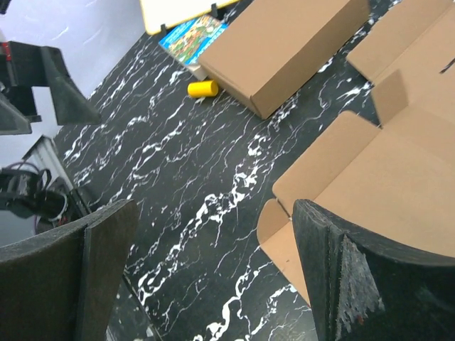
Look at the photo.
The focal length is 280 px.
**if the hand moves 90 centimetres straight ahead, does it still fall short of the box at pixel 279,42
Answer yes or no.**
no

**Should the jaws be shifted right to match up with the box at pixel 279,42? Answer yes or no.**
yes

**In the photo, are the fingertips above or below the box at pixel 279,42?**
below

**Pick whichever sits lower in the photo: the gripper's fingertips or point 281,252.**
point 281,252

